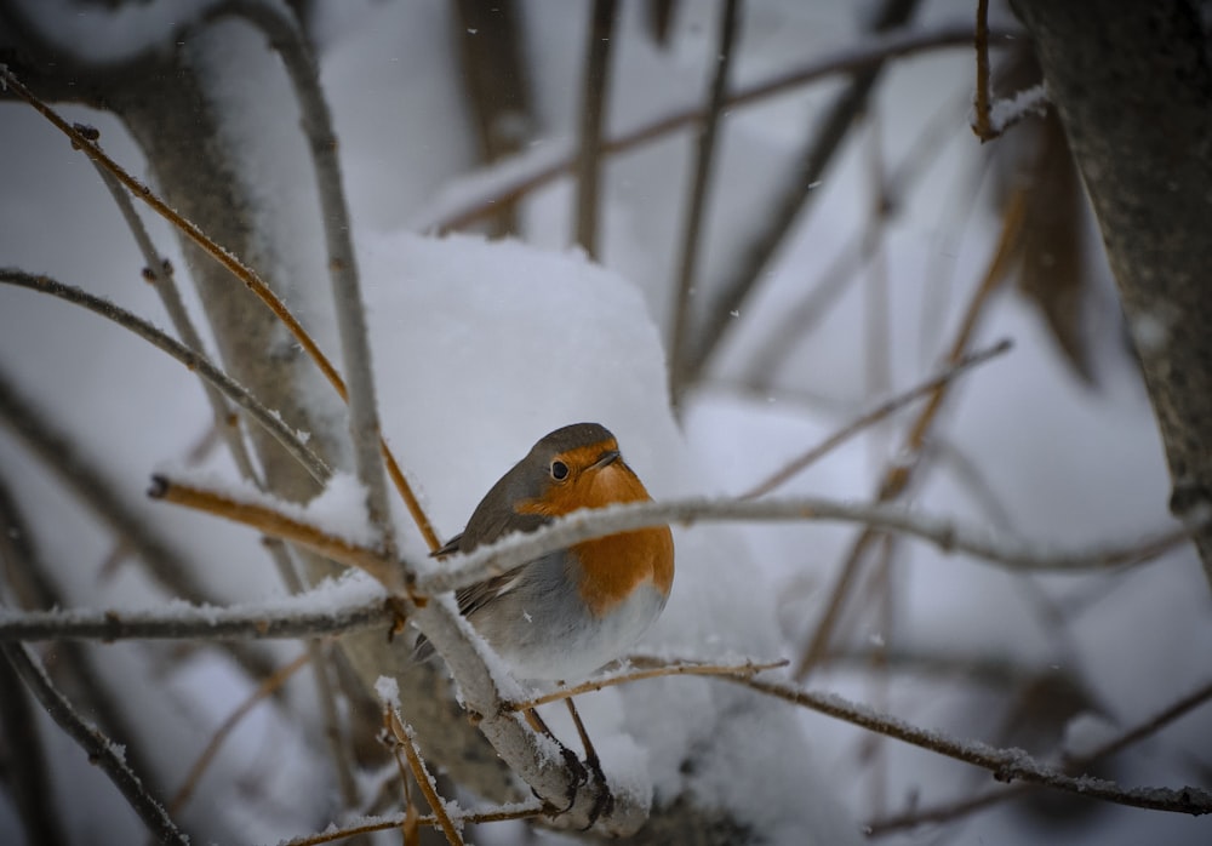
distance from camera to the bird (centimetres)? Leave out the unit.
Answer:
43.1
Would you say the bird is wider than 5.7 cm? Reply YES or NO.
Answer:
YES
